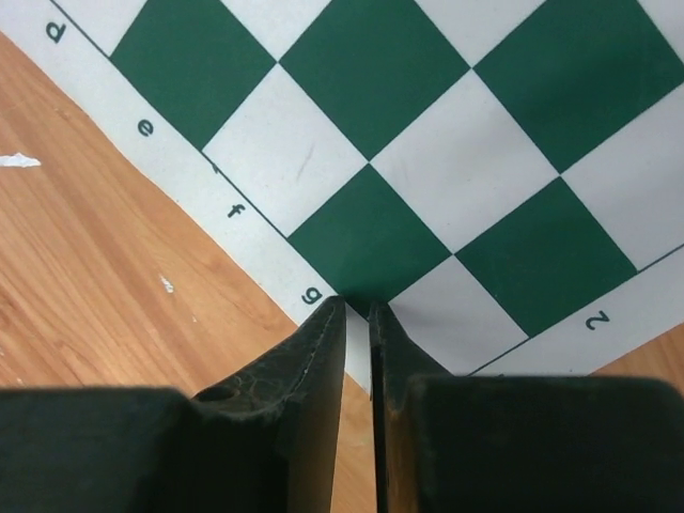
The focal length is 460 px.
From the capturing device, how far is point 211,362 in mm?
178

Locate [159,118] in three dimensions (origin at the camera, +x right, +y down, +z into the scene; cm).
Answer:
(-5.5, -4.2, 14.4)

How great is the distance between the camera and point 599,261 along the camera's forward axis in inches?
4.97

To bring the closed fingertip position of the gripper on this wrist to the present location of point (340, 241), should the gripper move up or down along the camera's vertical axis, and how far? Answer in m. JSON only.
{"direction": "up", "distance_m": 0.022}

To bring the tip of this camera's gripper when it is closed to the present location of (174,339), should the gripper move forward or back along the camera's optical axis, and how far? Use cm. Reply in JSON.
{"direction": "forward", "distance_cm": 2.8}

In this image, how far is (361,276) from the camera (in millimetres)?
147

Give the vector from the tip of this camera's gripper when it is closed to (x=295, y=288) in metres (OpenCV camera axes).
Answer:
(-0.020, -0.007, 0.006)

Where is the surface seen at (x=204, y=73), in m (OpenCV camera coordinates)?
(-0.039, -0.053, 0.134)

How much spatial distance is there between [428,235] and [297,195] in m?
0.04

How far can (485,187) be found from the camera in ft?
0.41

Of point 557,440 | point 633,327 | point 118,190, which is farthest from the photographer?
point 118,190

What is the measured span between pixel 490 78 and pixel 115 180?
12.1 centimetres

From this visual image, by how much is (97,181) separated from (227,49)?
0.07 meters

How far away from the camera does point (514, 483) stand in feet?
0.10

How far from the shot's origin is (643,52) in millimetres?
104

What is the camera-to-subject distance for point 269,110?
134 mm

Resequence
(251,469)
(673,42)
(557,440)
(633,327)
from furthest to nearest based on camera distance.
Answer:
(633,327) > (673,42) > (251,469) > (557,440)

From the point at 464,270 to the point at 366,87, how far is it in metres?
0.06

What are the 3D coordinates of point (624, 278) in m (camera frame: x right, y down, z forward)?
(0.082, 0.006, 0.126)

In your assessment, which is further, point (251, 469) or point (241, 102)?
point (241, 102)

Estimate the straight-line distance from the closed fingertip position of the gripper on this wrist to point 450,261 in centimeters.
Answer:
3.5

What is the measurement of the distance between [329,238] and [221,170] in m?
0.04

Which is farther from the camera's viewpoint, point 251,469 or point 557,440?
point 251,469

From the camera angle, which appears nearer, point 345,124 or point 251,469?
point 251,469

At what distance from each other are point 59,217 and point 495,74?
0.15 m

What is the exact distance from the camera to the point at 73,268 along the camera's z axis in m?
0.18

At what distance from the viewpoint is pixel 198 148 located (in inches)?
5.68
